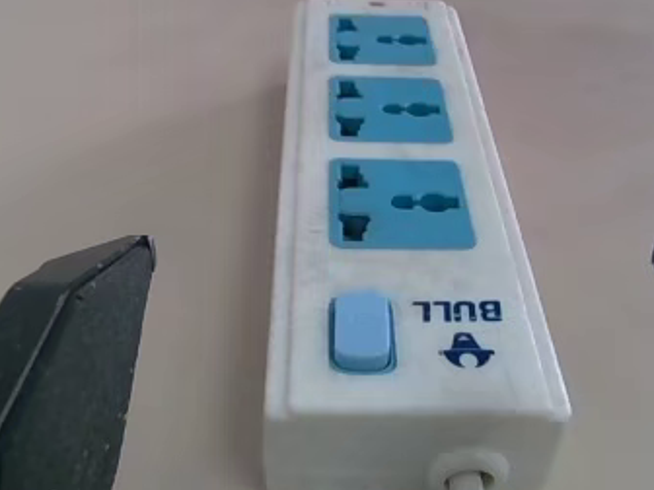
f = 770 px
From the lens, point <399, 352> is about 15.0cm away.
The vector from point <108, 228> to point <392, 457> has a length of 11.9cm.
The range offset of point <104, 72> beyond point <392, 457> is 14.0cm.
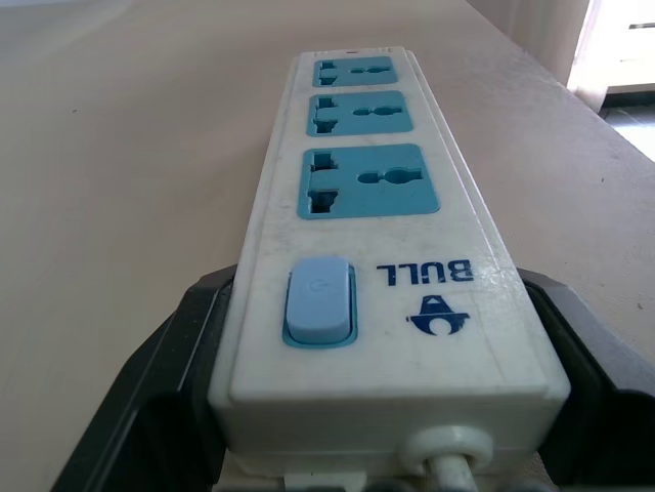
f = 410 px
From the lens, point <469, 243> is about 8.2cm away.
The vector from point <468, 311> to point <239, 319> has a length of 3.9cm.
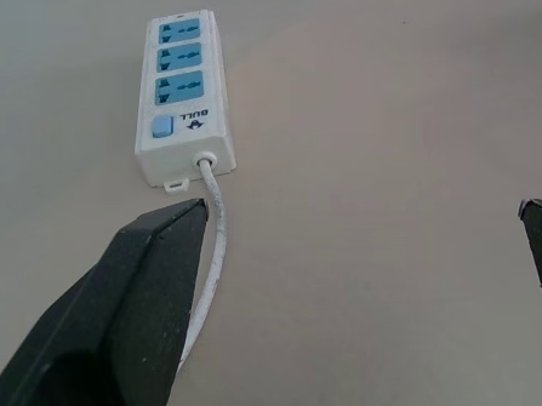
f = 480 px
From the lens, point <264, 98> is about 36.6cm away.
The vector from point <312, 70> to point <363, 13> has a length of 10.0cm.
